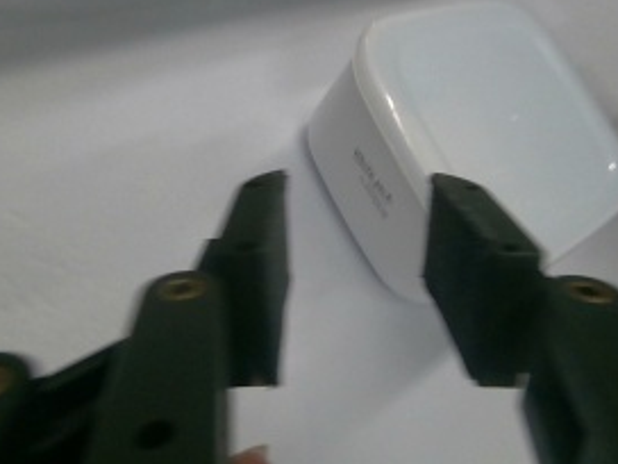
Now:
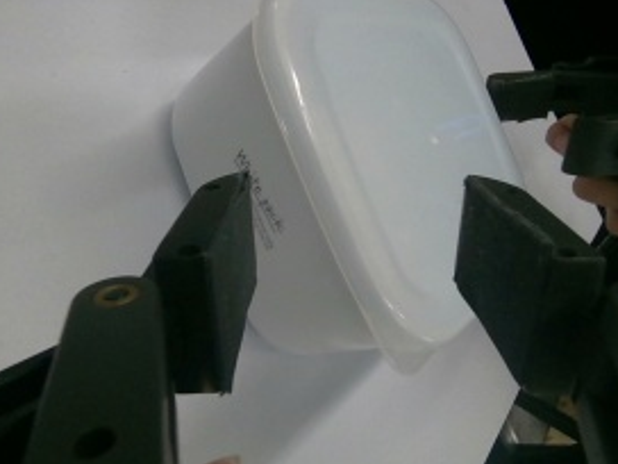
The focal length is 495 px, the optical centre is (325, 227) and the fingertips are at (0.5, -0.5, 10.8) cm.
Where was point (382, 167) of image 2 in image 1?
[462, 147]
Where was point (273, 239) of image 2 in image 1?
[387, 210]
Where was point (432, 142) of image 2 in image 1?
[514, 119]
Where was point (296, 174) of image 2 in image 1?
[395, 160]
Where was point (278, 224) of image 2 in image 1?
[388, 198]
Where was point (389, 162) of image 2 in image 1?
[469, 143]
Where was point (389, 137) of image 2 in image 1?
[468, 124]
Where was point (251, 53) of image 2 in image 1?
[353, 80]
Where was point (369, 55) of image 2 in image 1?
[447, 63]
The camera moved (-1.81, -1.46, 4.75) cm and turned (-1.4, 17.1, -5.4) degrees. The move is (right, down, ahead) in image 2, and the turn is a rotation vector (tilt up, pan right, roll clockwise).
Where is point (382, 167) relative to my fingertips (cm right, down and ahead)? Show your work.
In image 1: (462, 147)
Lens distortion: small
With the camera's turn undone = (462, 147) rotated by (1.4, -17.1, 5.4) degrees = (319, 144)
Disparity in x = 319 − 382 = -63 px
Pixels from centre = 319 − 325 = -6 px
Depth = (focal length × move right − pixels from centre × move ahead) ÷ disparity = (495 × (-1.81) − (-6) × 4.75) ÷ (-63) = (-895.95 − (-28.5)) ÷ (-63) = -867.45 ÷ (-63) = 13.8 cm
Right of the camera = (x − centre x) × depth ÷ focal length = (382 − 325) × 13.8 ÷ 495 = 1.6 cm
Down from the camera = (y − centre y) × depth ÷ focal length = (167 − 227) × 13.8 ÷ 495 = -1.7 cm
From the fingertips = (right, down, depth) − fingertips = (1.6, -1.7, 13.8) − (0.5, -0.5, 10.8) = (1.1, -1.2, 3.0) cm
Is that point where the fingertips would close? no
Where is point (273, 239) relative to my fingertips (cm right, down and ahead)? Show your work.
In image 1: (387, 210)
Lens distortion: small
With the camera's turn undone = (387, 210) rotated by (1.4, -17.1, 5.4) degrees = (240, 197)
Disparity in y = 197 − 239 = -42 px
Pixels from centre = 197 − 227 = -30 px
Depth = (focal length × move down − pixels from centre × move ahead) ÷ disparity = (495 × (-1.46) − (-30) × 4.75) ÷ (-42) = (-722.7 − (-142.5)) ÷ (-42) = -580.2 ÷ (-42) = 13.8 cm
Right of the camera = (x − centre x) × depth ÷ focal length = (273 − 325) × 13.8 ÷ 495 = -1.4 cm
Down from the camera = (y − centre y) × depth ÷ focal length = (239 − 227) × 13.8 ÷ 495 = 0.3 cm
From the fingertips = (right, down, depth) − fingertips = (-1.4, 0.3, 13.8) − (0.5, -0.5, 10.8) = (-1.9, 0.8, 3.0) cm
Is that point where the fingertips would close? no
